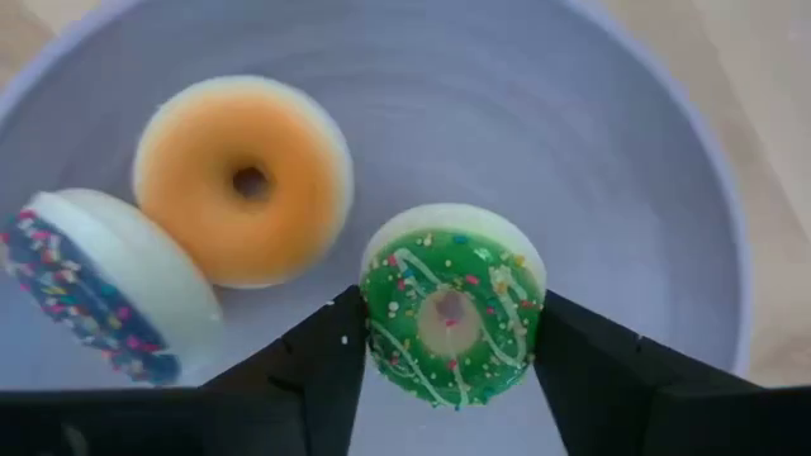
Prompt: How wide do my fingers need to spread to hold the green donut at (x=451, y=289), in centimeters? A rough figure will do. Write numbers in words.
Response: Four centimetres

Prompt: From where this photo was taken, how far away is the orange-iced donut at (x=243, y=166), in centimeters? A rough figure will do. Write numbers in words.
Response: Nine centimetres

